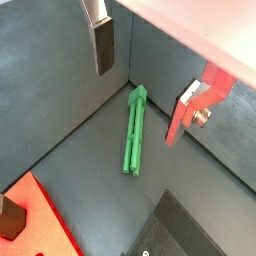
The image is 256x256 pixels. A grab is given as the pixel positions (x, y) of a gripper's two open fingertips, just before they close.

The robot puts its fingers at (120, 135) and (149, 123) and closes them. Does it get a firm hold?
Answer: Yes

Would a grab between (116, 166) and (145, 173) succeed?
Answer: No

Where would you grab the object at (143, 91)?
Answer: [[123, 130], [146, 134]]

